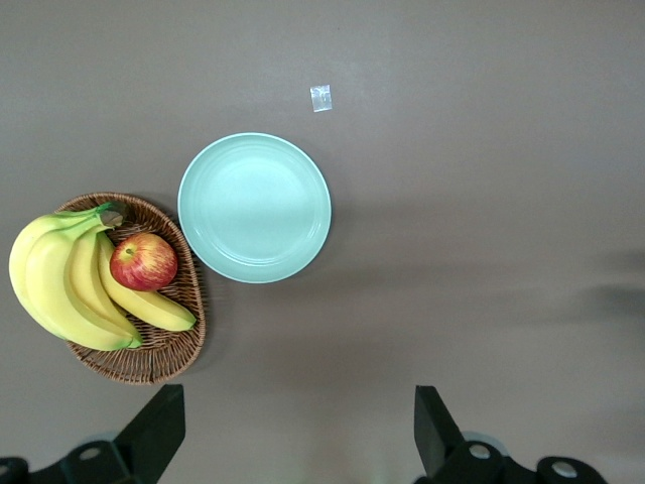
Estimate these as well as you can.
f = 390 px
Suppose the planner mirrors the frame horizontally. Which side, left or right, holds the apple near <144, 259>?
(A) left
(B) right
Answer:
(B)
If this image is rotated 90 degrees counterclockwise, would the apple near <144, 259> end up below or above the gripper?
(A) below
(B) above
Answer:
(A)
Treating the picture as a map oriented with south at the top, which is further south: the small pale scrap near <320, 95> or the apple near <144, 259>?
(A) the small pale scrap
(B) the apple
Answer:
(A)
